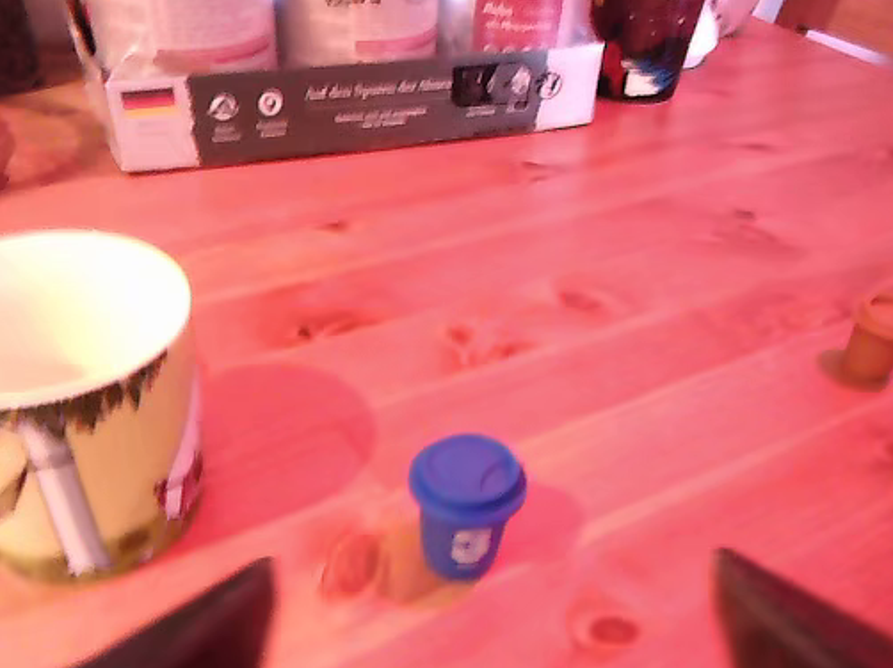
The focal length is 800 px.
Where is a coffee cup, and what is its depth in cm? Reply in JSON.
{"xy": [82, 455], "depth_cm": 21.2}
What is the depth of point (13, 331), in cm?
25.4
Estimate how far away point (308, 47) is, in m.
0.458
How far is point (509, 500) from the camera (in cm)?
23.7
